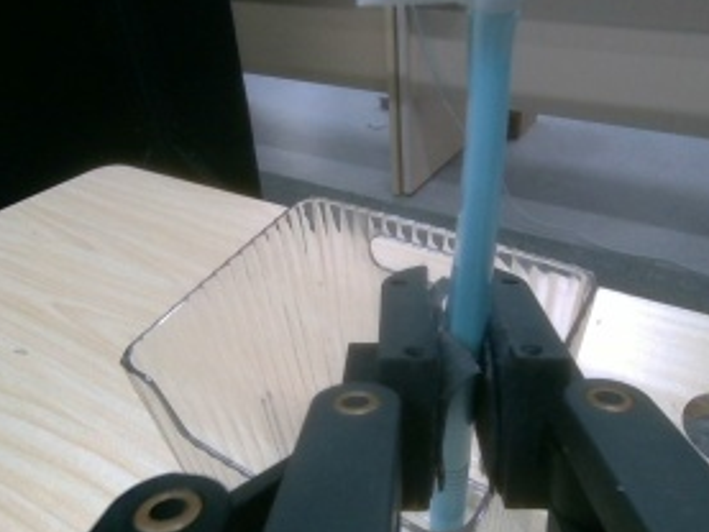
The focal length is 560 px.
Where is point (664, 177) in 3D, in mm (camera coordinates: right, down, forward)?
(980, -280, 1686)

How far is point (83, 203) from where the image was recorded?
478 millimetres

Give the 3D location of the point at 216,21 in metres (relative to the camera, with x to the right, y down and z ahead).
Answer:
(-0.298, -0.531, 1.241)

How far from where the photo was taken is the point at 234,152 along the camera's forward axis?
1.42m

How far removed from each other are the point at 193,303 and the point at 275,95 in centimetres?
259.6

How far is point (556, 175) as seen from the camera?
1754 millimetres

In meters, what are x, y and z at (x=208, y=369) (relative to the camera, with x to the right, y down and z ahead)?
(-0.047, 0.034, 0.185)

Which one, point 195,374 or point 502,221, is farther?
point 502,221

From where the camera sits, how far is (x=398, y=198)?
67.94 inches

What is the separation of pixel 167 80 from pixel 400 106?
2.039 ft

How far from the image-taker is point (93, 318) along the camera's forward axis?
34.7cm

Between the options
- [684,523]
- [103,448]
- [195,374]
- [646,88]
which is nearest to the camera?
[684,523]

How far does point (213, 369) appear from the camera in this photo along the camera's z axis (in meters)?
0.19

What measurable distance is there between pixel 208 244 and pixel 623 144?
6.155 feet

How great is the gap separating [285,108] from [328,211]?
2.38 meters

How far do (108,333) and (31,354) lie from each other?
0.04 metres

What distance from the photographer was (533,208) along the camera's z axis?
1600mm

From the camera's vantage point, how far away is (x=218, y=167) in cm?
142.7

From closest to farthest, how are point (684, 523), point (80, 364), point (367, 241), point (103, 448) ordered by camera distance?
point (684, 523) < point (367, 241) < point (103, 448) < point (80, 364)

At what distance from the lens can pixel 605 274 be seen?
132.0 cm

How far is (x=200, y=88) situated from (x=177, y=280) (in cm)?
105.4

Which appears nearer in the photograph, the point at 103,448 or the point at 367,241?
the point at 367,241
